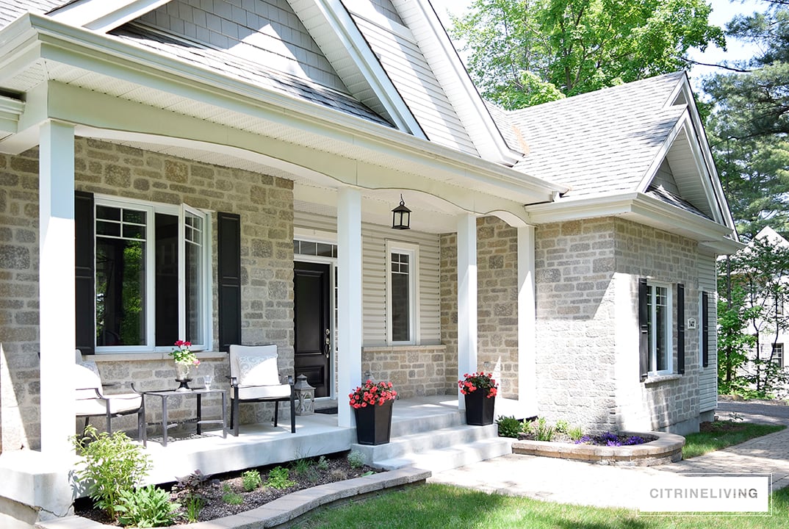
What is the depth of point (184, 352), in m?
7.020
